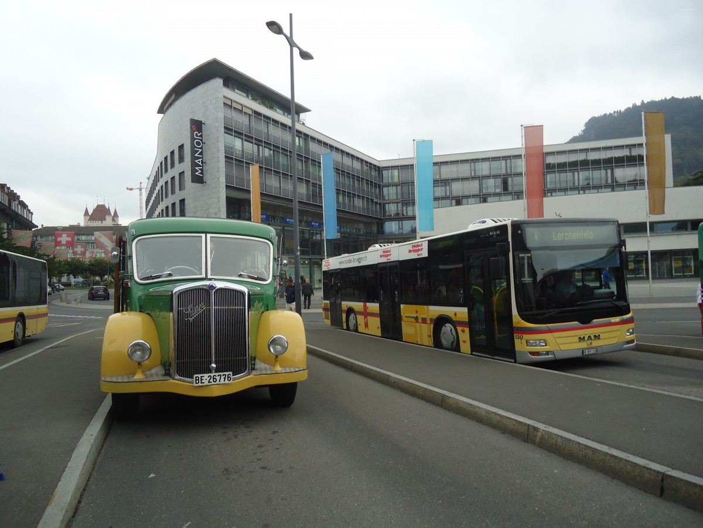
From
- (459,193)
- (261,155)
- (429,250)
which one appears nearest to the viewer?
(429,250)

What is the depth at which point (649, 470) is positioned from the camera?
154 inches

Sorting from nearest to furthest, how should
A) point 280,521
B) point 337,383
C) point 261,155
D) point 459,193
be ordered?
point 280,521 → point 337,383 → point 261,155 → point 459,193

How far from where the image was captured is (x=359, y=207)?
213 ft

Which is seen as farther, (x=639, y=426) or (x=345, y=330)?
(x=345, y=330)

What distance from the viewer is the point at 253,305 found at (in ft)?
21.1

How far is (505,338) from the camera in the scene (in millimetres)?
9336

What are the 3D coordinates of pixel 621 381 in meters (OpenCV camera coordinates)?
(4.37, 1.89, 8.03)

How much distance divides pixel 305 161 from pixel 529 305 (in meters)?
47.4

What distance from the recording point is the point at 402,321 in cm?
1334

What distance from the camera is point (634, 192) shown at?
4619cm

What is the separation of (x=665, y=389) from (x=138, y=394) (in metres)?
7.32

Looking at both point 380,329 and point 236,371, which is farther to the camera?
point 380,329

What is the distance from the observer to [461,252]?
35.2 feet

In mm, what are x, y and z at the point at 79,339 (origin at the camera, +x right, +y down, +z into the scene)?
(-8898, 2486, 16234)

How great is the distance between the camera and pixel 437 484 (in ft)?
13.4

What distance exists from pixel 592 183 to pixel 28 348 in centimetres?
6184

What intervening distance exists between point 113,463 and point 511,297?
6866mm

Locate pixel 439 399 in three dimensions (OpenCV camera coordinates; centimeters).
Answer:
(121, 185, 678)

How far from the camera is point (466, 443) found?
16.9ft

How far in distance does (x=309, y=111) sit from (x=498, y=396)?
2407 inches

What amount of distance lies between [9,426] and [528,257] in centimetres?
814

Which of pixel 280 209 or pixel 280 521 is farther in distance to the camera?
pixel 280 209
